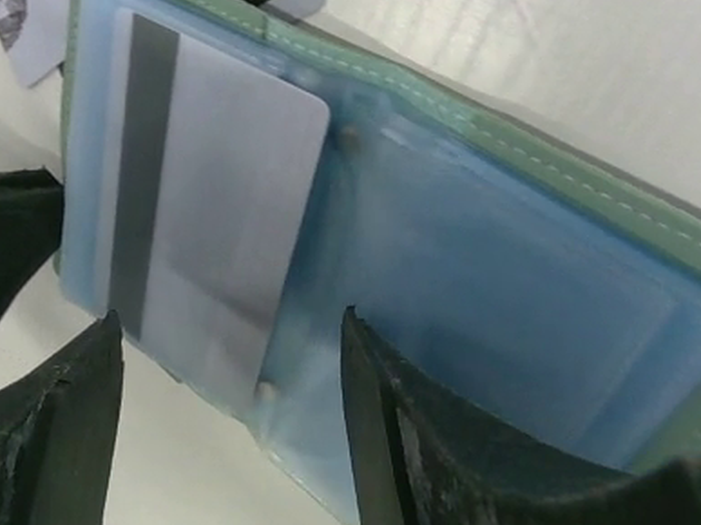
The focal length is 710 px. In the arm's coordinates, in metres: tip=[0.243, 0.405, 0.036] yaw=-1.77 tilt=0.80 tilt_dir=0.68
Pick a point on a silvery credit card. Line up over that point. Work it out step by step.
Silvery credit card: at (220, 212)
Spot straight below the gripper: (273, 308)
Gap right in the picture ≈ -0.014 m
Gap up in the picture ≈ 0.020 m
Picture right, in the arm's axes = (cos(yaw), sin(yaw)) = (cos(-1.77), sin(-1.77)) = (-0.198, -0.980)
Picture up, in the arm's axes = (-sin(yaw), cos(yaw)) = (0.980, -0.198)
Move = gap right × picture right + gap up × picture up = -0.014 × (-0.198, -0.980) + 0.020 × (0.980, -0.198) = (0.022, 0.010) m
Goal = tip + move = (0.243, 0.405) + (0.022, 0.010) = (0.265, 0.415) m
Length of the move = √(0.022² + 0.010²) = 0.024 m
Lined up to begin with (within 0.02 m)? 0.024 ≥ 0.02, so no
